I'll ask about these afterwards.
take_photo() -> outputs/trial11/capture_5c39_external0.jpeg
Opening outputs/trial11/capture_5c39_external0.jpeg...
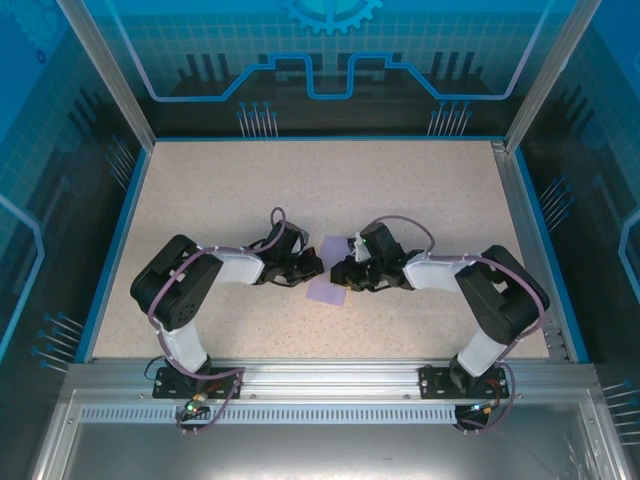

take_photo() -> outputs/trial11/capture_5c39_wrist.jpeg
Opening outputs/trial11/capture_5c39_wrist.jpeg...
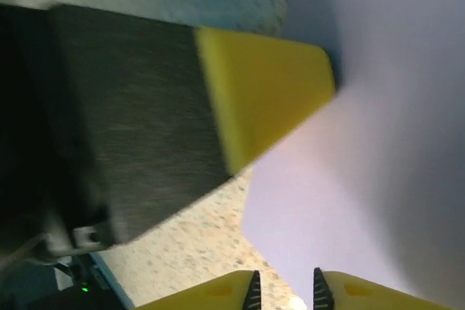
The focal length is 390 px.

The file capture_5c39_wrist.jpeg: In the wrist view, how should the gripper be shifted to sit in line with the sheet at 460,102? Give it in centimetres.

right: 4, then up: 4

